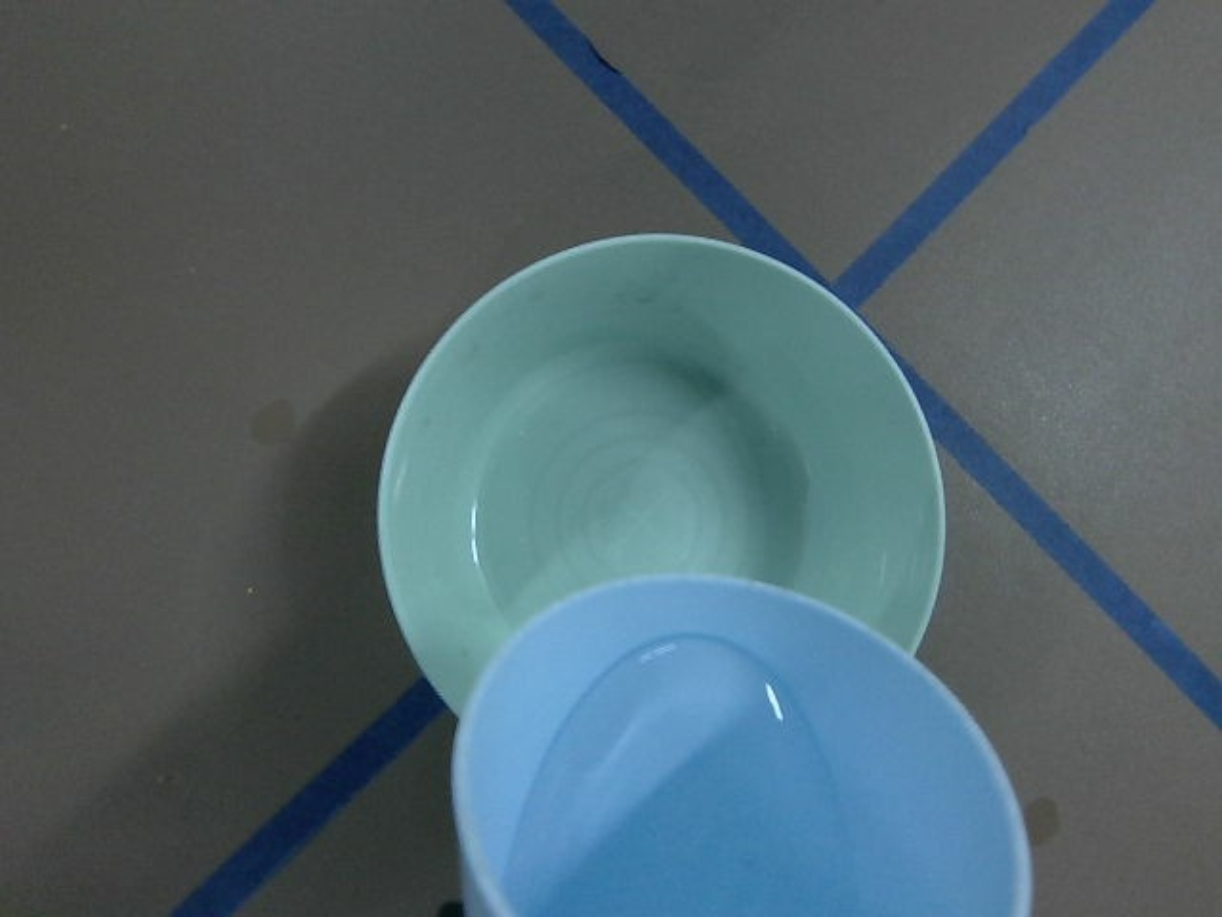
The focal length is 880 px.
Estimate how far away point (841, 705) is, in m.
0.151
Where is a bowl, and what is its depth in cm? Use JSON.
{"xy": [655, 402], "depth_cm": 22.9}
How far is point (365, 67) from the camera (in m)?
0.238
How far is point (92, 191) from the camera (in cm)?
22.6
